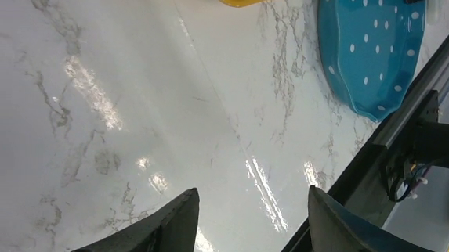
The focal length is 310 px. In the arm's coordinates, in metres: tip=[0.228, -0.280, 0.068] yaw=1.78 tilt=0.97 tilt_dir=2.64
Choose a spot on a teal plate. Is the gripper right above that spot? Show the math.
Teal plate: pixel (370, 31)
Spot straight below the gripper: (184, 173)
Gap right in the image: about 0.209 m
Gap up in the image: about 0.110 m
Image right, in the arm's axes = (cos(yaw), sin(yaw)) = (cos(1.78), sin(1.78)) = (-0.208, 0.978)
Image up, in the arm's axes = (-sin(yaw), cos(yaw)) = (-0.978, -0.208)
Move = gap right * image right + gap up * image up = 0.209 * (-0.208, 0.978) + 0.110 * (-0.978, -0.208) = (-0.151, 0.182) m
Target = tip + move = (0.228, -0.280) + (-0.151, 0.182) = (0.077, -0.098) m
Length of the move = sqrt((-0.151)^2 + 0.182^2) = 0.236 m
Lined up (within 0.02 m)? 0.236 >= 0.02, so no
